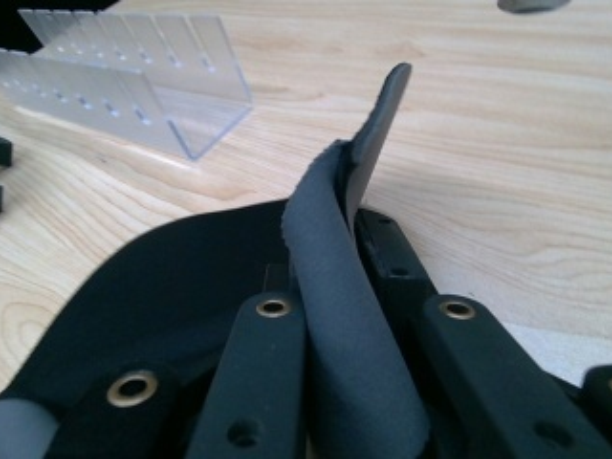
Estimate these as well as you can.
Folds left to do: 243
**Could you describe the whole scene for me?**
A black gripper with brass-coloured rings at its joints reaches over a surface with a light wood grain. Between its fingers is a folded, dark grey strip of soft-looking material. A clear plastic holder with a row of slots stands at the upper left.

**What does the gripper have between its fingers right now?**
A folded piece of dark grey, fabric-like material.

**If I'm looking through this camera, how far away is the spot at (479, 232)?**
18 cm

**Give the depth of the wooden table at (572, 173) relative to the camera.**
19 cm

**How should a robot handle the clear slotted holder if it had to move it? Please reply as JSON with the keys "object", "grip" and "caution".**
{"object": "clear plastic slotted holder", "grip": "gently pinch one of the upright side walls", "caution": "avoid squeezing hard or bending the walls, as clear plastic can crack or scratch"}

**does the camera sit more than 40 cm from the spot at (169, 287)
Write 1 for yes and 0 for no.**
0

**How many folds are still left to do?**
243 folds

